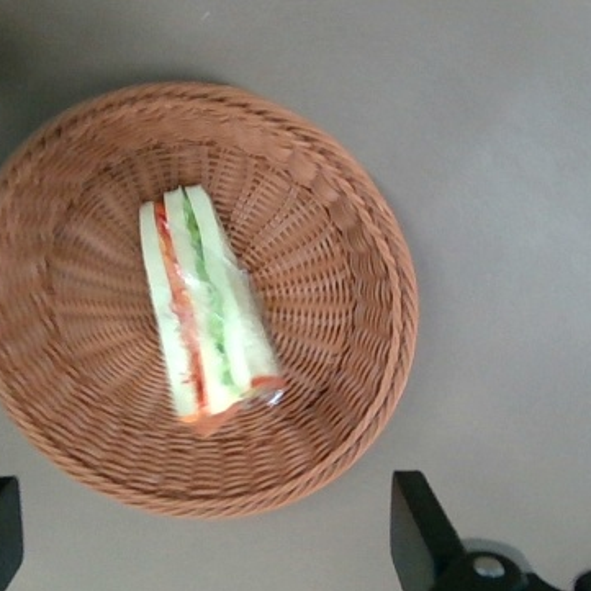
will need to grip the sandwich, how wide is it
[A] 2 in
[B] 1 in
[A] 2 in

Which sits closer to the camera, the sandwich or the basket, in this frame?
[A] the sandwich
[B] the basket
[A] the sandwich

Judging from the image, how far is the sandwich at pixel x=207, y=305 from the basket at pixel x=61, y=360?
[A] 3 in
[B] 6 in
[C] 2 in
[B] 6 in

